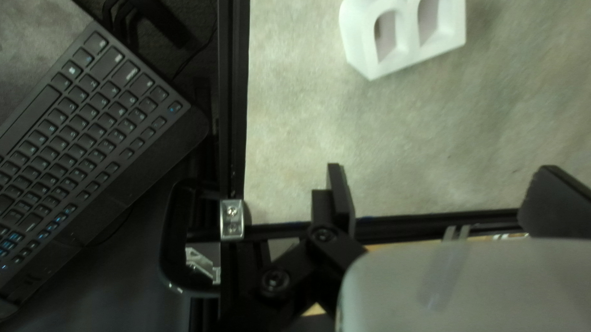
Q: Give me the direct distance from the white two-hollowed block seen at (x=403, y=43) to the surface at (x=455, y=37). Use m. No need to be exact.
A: 0.03 meters
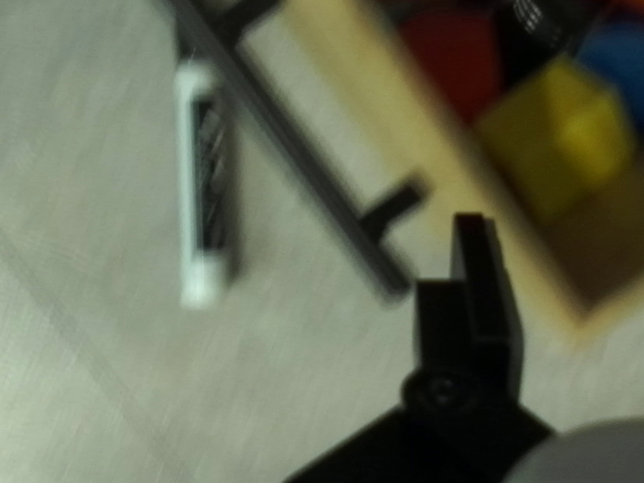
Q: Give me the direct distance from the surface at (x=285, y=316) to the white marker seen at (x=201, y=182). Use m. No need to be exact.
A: 0.07 meters
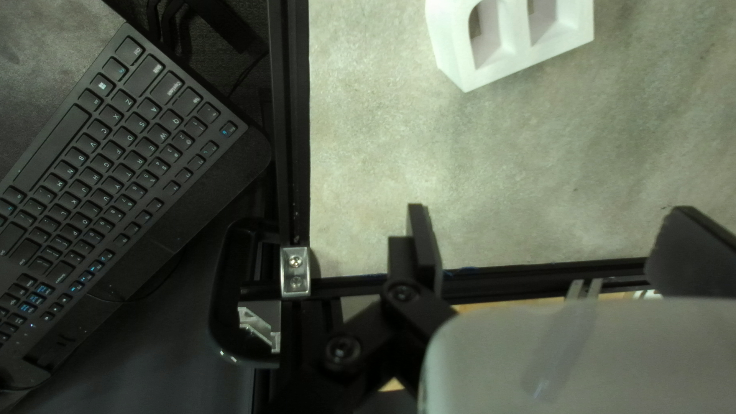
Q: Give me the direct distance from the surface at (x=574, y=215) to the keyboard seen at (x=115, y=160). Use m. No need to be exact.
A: 0.41 meters
